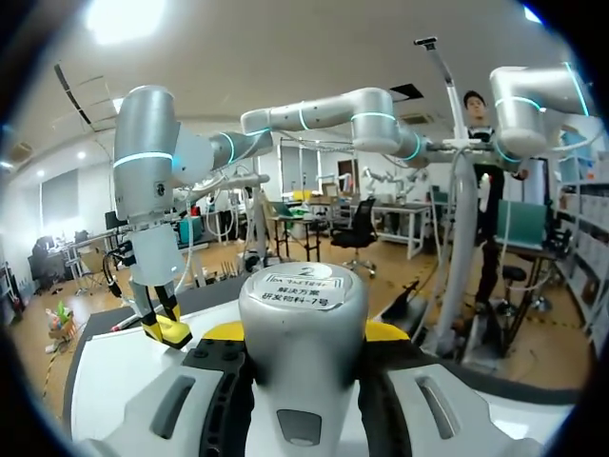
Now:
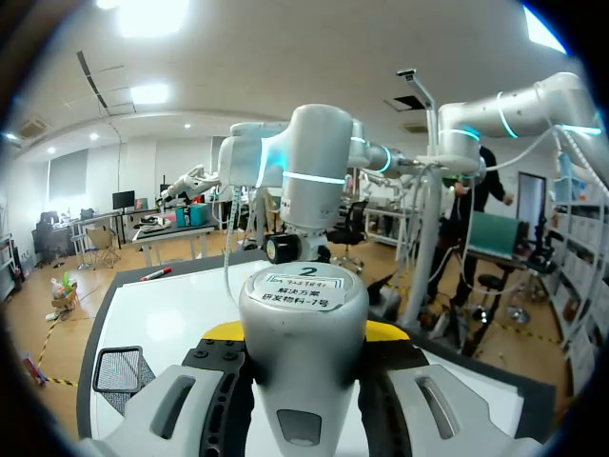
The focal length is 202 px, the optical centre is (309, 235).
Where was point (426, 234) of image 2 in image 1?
[461, 230]
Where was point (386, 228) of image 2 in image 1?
[393, 225]
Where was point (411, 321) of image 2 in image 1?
[446, 331]
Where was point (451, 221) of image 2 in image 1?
[485, 213]
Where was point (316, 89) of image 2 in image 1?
[308, 85]
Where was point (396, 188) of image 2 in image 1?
[400, 182]
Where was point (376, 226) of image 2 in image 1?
[382, 224]
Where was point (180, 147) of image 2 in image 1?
hidden
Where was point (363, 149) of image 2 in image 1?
[392, 130]
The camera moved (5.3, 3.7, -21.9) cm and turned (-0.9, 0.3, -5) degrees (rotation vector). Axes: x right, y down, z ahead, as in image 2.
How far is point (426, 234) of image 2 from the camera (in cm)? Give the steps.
In image 1: (461, 230)
Lens distortion: too large to triangulate
Estimated depth: about 89.5 cm
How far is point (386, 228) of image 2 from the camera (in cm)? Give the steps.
In image 1: (393, 225)
Lens distortion: small
With the camera's turn undone = (393, 225) rotated by (0.9, -0.3, 5) degrees = (393, 229)
Shift in x = 393 - 386 = 7 px, too small to triangulate
Estimated depth: about 373.3 cm
